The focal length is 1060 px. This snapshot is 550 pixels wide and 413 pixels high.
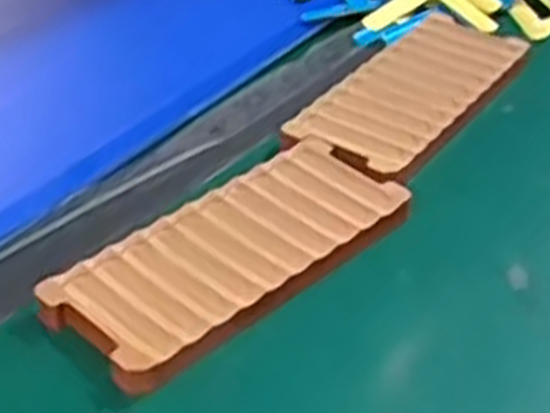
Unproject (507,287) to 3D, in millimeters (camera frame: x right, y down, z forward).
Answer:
(115, 40, 514)

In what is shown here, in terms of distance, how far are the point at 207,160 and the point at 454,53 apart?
0.176 m

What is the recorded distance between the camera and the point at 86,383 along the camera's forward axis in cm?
47.2

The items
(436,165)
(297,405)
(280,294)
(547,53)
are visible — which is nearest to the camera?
(297,405)

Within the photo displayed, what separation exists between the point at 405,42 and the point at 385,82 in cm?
5.3

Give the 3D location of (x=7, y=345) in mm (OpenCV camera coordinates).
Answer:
(-119, 62, 495)

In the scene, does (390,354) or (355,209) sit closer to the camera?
(390,354)

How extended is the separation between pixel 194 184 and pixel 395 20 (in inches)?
9.59

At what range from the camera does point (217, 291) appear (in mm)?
494

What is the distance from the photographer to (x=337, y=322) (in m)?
0.486

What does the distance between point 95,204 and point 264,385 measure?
0.164 metres

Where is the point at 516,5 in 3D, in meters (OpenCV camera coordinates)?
(0.172, -0.143, 0.737)

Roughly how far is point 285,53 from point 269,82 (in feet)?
0.120

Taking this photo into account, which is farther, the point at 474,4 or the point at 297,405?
the point at 474,4

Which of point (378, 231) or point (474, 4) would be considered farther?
point (474, 4)

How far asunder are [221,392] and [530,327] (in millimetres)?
149

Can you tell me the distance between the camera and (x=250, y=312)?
19.06 inches

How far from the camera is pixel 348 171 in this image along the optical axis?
56.7 cm

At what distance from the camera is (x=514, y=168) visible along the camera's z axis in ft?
1.908

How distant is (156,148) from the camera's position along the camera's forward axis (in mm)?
604

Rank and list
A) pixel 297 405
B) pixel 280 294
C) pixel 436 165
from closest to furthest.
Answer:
pixel 297 405 < pixel 280 294 < pixel 436 165

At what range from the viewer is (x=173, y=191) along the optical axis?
563 millimetres

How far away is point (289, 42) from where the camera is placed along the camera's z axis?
0.716 metres
